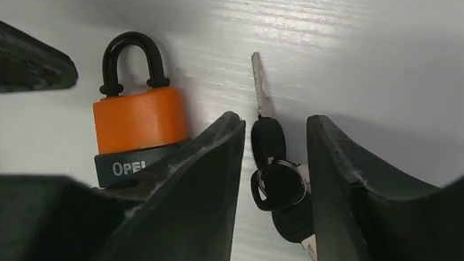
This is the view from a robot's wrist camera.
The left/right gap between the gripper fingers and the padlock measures 6 cm to the left.
